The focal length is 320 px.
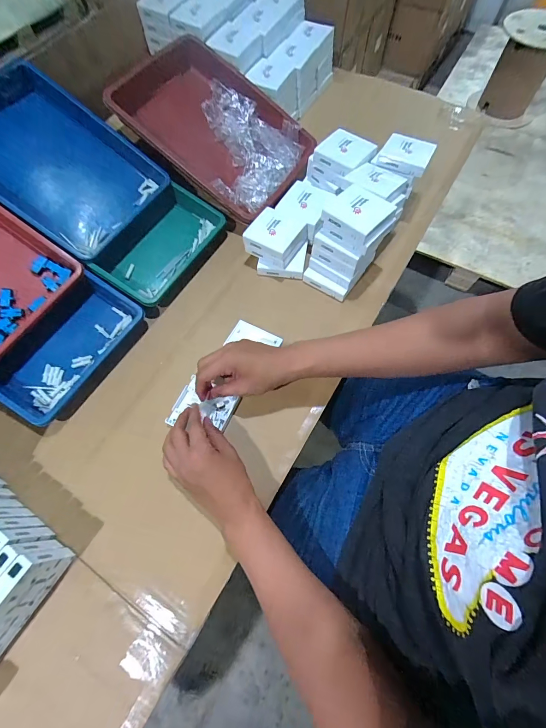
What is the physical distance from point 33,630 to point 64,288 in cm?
49.0

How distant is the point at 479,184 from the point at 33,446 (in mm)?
2005

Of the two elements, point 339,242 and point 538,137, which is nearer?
point 339,242

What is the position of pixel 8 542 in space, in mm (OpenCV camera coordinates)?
(-308, 208, 378)

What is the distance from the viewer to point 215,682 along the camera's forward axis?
3.195 feet

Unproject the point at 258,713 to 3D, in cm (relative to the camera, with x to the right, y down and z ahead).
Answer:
(-4.3, 103.9, 96.6)

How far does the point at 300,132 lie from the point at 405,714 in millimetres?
864

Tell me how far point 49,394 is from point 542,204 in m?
2.112

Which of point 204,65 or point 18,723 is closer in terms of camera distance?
point 18,723

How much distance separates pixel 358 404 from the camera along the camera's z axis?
0.529 m

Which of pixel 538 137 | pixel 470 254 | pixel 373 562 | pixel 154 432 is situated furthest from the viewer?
pixel 538 137

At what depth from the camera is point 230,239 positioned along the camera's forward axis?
635 millimetres

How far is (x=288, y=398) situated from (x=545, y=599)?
1.201 feet

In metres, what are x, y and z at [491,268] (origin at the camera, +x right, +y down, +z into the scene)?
(0.942, -0.413, 1.400)

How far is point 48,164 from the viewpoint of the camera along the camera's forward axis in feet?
1.858

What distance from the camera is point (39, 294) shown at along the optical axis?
1.767 feet

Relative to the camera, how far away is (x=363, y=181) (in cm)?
55.6

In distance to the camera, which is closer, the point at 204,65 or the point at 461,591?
the point at 461,591

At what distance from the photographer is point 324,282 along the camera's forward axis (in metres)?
0.583

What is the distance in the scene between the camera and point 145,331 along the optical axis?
0.588m

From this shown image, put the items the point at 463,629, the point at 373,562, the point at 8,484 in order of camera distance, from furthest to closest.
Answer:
the point at 8,484, the point at 373,562, the point at 463,629

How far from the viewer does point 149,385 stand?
1.982 feet

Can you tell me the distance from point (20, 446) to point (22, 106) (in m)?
0.556
